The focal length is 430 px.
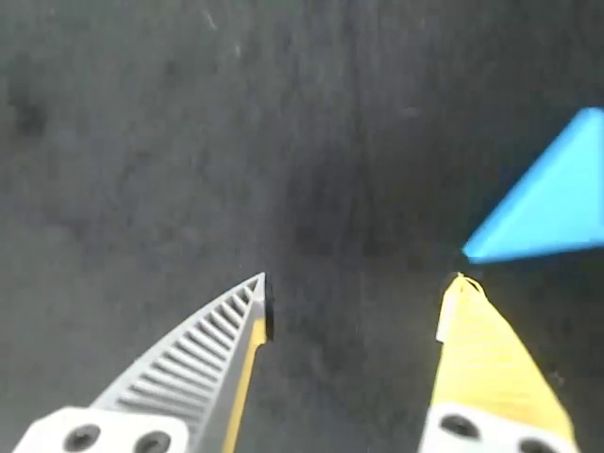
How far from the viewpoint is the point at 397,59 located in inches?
4.27

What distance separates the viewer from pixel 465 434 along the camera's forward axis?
0.073 meters

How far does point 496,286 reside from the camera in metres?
0.121

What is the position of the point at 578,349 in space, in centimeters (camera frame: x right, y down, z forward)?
(8.2, 3.7, 12.4)

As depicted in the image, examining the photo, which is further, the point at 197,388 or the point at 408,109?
the point at 408,109

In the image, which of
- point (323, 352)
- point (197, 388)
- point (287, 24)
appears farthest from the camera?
point (323, 352)

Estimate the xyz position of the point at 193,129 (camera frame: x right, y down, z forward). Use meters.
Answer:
(-0.027, -0.026, 0.120)

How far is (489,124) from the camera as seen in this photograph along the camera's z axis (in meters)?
0.110

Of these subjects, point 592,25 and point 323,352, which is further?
point 323,352

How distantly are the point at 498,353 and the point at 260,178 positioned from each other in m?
0.073

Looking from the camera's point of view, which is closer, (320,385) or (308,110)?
(308,110)

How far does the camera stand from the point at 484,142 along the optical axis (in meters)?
0.111

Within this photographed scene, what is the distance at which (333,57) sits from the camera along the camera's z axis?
11.0 centimetres

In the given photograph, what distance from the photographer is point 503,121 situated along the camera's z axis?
0.109m

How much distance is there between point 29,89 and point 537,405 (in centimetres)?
14.5

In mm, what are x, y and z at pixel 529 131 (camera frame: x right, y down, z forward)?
(60, -23, 109)

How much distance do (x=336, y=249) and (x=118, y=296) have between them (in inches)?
2.79

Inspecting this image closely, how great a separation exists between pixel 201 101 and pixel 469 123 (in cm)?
7.1

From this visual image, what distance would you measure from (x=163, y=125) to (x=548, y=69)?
0.328 feet

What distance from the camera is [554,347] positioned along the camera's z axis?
0.124 metres

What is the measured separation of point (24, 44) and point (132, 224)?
57 mm

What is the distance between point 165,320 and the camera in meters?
0.137

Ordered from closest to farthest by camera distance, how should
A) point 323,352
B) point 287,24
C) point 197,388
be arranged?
1. point 197,388
2. point 287,24
3. point 323,352
